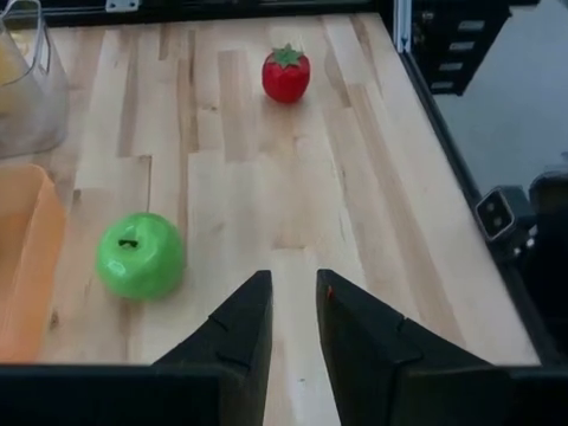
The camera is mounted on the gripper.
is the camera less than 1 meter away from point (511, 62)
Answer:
No.
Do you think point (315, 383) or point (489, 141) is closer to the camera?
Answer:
Point (315, 383).
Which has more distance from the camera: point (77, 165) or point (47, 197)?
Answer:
Point (77, 165).
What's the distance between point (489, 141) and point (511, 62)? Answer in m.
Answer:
Roughly 0.629 meters.
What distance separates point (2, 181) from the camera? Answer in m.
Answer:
Roughly 0.371 meters.
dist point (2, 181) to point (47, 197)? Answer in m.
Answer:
Roughly 0.060 meters.
